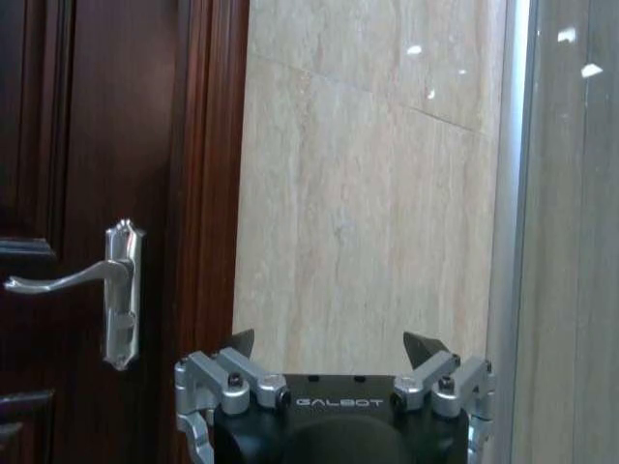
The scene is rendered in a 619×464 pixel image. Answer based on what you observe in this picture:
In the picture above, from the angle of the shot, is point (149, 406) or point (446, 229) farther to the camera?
point (446, 229)

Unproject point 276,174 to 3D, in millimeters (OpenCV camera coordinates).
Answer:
(-48, -55, 388)

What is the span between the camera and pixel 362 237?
44.5 centimetres

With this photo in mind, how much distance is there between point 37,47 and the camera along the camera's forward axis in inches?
13.97

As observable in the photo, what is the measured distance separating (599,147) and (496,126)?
0.486 feet

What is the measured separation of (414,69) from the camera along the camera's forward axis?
0.482 m

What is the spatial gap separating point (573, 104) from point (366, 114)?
354mm

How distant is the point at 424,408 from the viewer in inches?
4.66

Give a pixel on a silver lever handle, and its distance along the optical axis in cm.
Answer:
(116, 291), 38.2 cm

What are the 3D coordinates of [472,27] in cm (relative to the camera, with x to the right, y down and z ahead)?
(27.2, -26.7, 53.9)

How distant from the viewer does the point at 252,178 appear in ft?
1.233

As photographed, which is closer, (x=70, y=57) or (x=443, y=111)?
(x=70, y=57)

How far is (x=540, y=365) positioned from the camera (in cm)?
51.8

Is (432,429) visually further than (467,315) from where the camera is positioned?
No

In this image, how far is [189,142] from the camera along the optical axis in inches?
13.23

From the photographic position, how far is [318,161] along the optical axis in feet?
1.354

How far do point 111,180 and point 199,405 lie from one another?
0.332 meters

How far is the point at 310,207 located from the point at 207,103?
0.154 m
